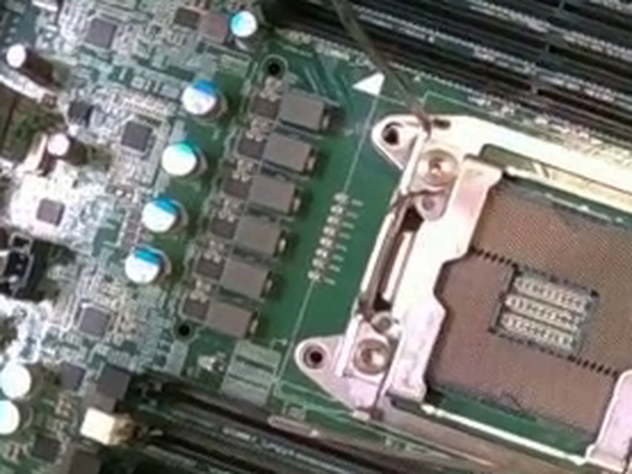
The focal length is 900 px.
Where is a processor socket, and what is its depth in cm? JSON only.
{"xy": [548, 313], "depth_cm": 21.2}
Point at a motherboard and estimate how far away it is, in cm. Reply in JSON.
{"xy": [400, 251], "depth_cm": 21.1}
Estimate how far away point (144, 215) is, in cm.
21.0
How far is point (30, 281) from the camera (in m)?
0.21
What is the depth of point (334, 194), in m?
0.21
